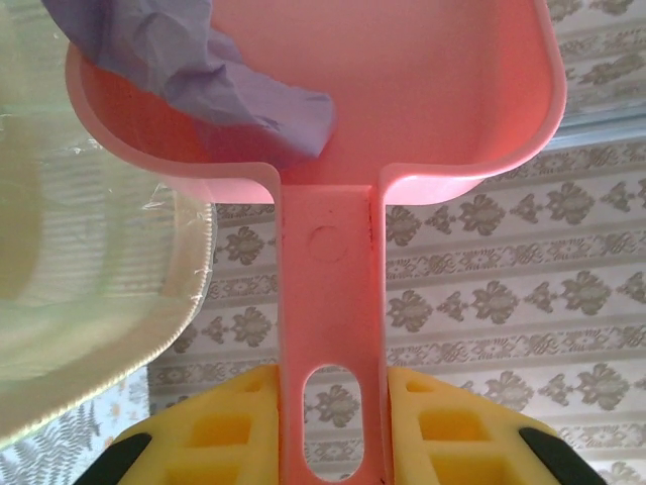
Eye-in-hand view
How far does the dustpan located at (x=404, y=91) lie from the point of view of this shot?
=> 0.14 m.
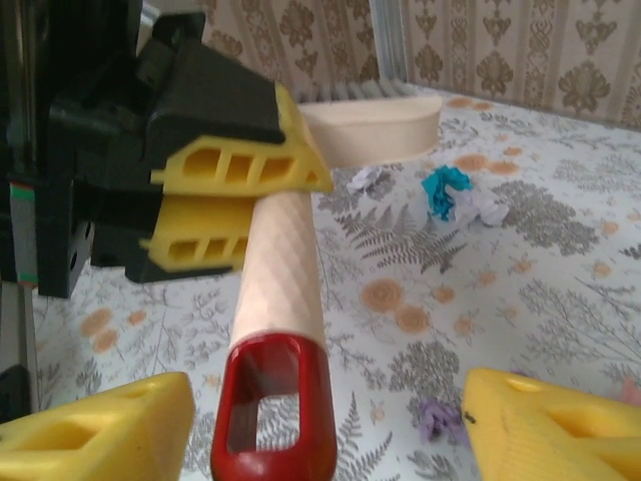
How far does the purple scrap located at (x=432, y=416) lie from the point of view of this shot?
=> 0.28 m.
